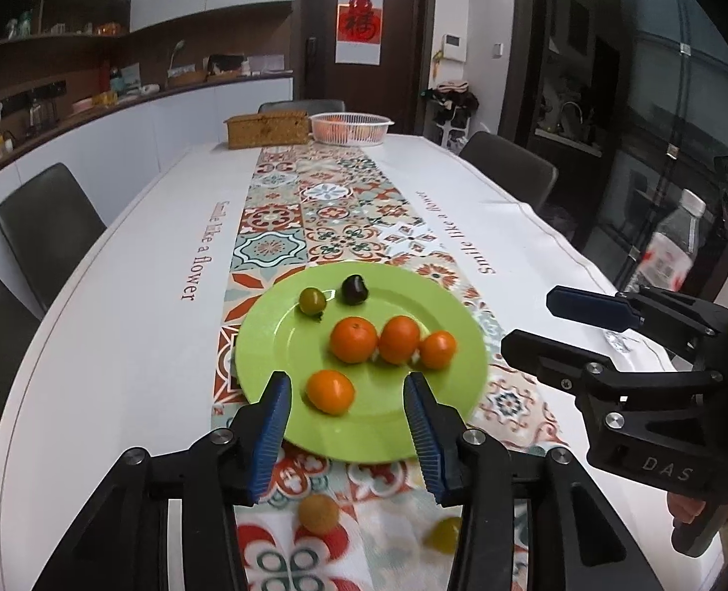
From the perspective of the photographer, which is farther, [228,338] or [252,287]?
[252,287]

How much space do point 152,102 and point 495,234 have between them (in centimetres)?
194.6

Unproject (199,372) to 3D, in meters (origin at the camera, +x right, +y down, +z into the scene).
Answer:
(-0.145, 0.068, 0.237)

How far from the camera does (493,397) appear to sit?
242 mm

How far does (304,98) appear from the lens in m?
1.822

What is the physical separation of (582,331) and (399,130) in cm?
231.5

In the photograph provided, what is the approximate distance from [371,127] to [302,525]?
958mm

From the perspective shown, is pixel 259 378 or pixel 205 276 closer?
pixel 259 378

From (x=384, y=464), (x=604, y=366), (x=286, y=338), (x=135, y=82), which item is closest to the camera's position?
(x=604, y=366)

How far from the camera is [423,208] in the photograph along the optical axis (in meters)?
0.519

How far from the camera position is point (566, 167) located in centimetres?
181.1

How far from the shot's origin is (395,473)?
7.46 inches

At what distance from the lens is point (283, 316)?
27.9cm

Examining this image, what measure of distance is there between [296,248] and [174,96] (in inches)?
68.14

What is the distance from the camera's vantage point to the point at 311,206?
49.4 cm

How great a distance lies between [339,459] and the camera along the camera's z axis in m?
0.177

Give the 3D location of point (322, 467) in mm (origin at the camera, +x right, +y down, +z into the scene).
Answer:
(-28, 121, 189)

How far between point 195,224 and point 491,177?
0.710 meters

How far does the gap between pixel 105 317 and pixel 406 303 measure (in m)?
0.352

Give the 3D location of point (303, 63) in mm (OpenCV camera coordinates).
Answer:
(-395, -1617, 1649)

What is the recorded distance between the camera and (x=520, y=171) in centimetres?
64.0

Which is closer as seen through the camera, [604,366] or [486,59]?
[604,366]

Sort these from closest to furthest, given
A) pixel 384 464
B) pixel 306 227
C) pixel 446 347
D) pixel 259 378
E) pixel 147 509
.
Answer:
pixel 147 509 < pixel 384 464 < pixel 259 378 < pixel 446 347 < pixel 306 227
